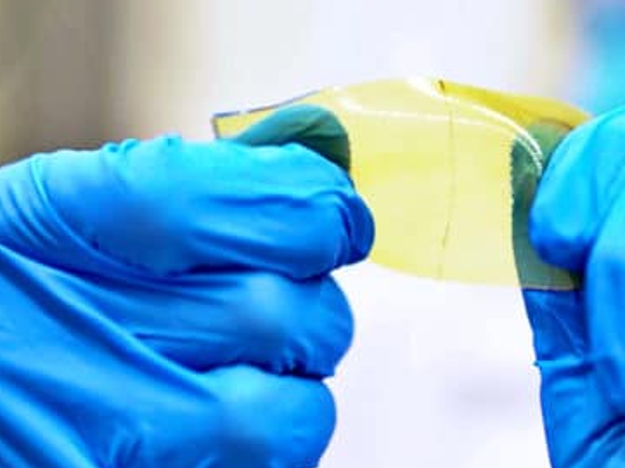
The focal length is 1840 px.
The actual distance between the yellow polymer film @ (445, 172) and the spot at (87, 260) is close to 0.068m.
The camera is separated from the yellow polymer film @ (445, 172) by 0.342m.
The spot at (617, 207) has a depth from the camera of 0.321m.
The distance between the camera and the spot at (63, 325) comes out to 0.344m.
